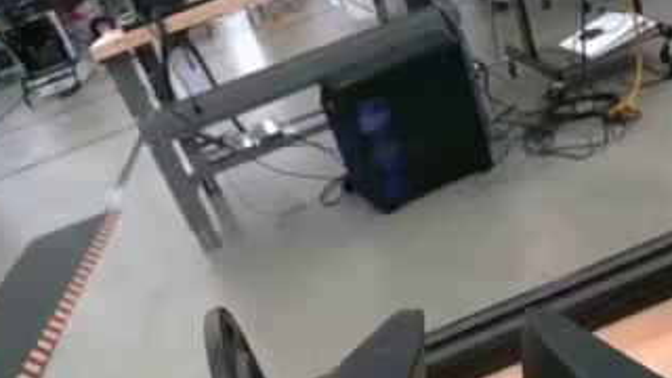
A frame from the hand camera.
[request] Give me the range from the camera to point <28, 324>. No need to be exact.
[reply] 2.6 m
[request] Give me the range from the camera to point <274, 217>. No need to be exact.
[reply] 2.7 m
[request] Give me the range from the camera to point <624, 122>. No need to be exact.
[reply] 2.4 m
[request] Give me the range from the camera to point <576, 204>. No need to be exact.
[reply] 2.0 m
[request] Give me the range from the camera to point <505, 229>. No need to be exact.
[reply] 2.0 m
[request] Give me the range from the camera to point <286, 269>. No need to be exact.
[reply] 2.3 m
